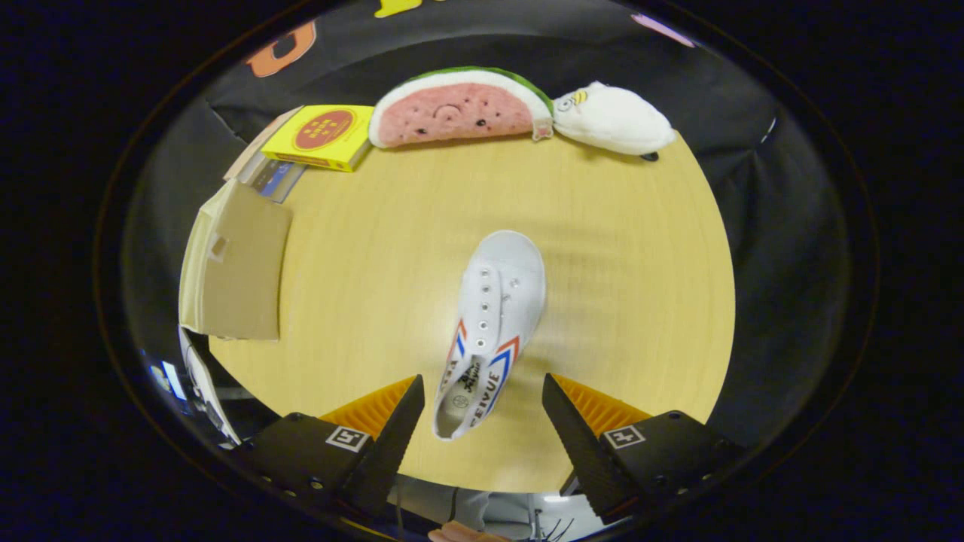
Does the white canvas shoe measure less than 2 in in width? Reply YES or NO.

NO

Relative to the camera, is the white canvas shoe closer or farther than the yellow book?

Closer

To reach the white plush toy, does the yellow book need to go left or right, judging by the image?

Right

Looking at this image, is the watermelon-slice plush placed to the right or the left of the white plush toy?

Left

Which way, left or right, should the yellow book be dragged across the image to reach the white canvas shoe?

Right

